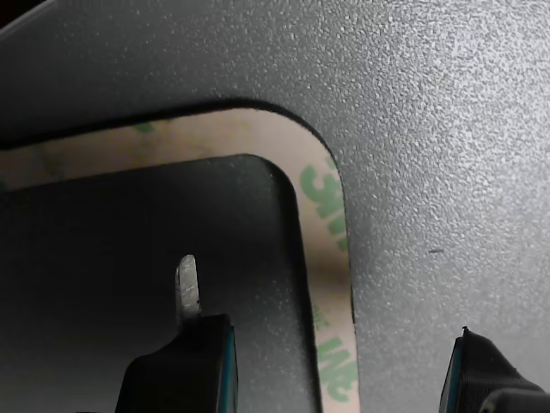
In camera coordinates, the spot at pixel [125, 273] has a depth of 5.9 in.
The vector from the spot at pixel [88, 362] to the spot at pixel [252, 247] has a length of 2.5 in.
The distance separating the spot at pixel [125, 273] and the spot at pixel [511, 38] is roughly 4.5 in.
